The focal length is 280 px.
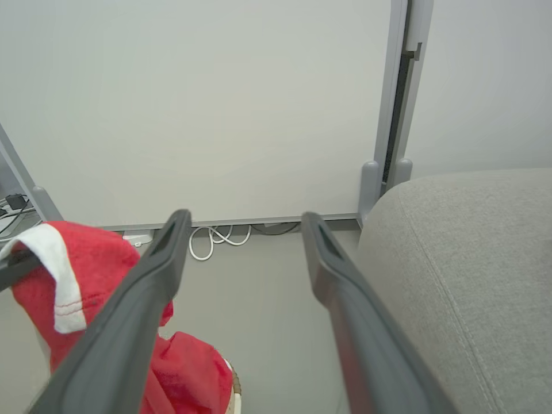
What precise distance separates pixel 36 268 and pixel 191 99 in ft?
1.861

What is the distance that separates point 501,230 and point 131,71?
715 millimetres

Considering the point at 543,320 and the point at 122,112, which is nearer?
the point at 543,320

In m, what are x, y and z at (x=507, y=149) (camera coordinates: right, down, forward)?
(0.560, -0.139, 0.712)

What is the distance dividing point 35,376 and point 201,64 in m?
0.781

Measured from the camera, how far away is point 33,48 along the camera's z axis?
557 millimetres

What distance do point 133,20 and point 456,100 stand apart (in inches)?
28.10

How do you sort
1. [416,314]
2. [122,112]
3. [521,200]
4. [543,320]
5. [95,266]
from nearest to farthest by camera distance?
[95,266]
[543,320]
[416,314]
[521,200]
[122,112]

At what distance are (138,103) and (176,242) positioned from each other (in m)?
0.675

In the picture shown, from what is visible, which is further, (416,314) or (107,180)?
(107,180)

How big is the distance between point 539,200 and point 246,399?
1.805ft

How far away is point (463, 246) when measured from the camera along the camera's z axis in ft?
1.052

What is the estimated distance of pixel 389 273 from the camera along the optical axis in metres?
0.379

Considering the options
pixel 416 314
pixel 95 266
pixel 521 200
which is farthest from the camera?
pixel 521 200

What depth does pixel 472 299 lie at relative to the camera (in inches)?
10.74

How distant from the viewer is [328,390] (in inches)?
20.77

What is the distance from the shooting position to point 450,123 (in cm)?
67.5

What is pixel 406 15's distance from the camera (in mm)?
554

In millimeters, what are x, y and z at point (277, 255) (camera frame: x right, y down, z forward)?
(3, 141, 824)

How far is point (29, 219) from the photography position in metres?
1.059

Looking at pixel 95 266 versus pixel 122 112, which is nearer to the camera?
pixel 95 266

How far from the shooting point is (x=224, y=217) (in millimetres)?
837

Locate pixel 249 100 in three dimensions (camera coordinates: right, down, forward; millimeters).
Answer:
(-61, -245, 639)
